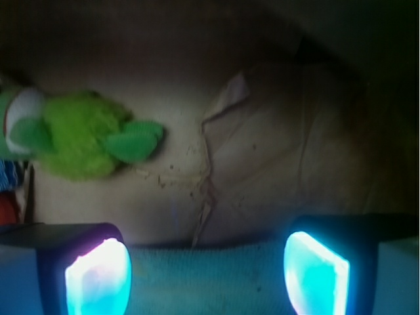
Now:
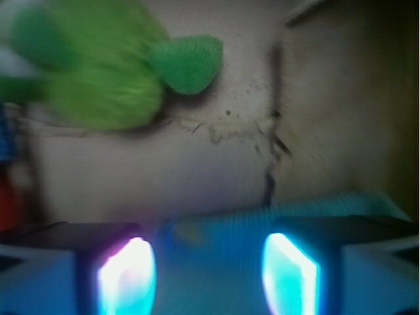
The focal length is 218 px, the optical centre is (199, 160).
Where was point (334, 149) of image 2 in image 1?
[249, 201]
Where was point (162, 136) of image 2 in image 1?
[123, 180]
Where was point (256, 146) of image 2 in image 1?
[190, 192]
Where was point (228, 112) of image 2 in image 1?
[171, 167]
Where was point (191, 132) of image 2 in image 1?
[144, 179]
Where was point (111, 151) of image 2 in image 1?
[86, 187]
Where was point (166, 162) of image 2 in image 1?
[124, 198]
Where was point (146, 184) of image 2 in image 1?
[109, 212]
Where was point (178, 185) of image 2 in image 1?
[132, 215]
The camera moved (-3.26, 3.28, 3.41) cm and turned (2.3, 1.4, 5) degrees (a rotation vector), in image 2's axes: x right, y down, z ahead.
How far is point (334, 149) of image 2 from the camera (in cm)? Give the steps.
In image 1: (249, 201)
Lens distortion: small
Corrected for the turn = (249, 201) rotated by (-2.3, -1.4, -5) degrees = (248, 206)
Parallax in x = 248 - 334 = -86 px
Pixels from centre = 248 - 199 = 49 px
Depth = (focal length * move right - pixels from centre * move ahead) / parallax = (218 * (-3.26) - 49 * 3.41) / (-86) = (-710.68 - 167.09) / (-86) = -877.77 / (-86) = 10.2 cm
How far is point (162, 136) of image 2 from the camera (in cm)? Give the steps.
In image 1: (123, 180)
Lens distortion: small
Corrected for the turn = (123, 180) rotated by (-2.3, -1.4, -5) degrees = (119, 196)
Parallax in y = 196 - 136 = 60 px
Pixels from centre = 196 - 160 = 36 px
Depth = (focal length * move down - pixels from centre * move ahead) / parallax = (218 * 3.28 - 36 * 3.41) / 60 = (715.04 - 122.76) / 60 = 592.28 / 60 = 9.9 cm
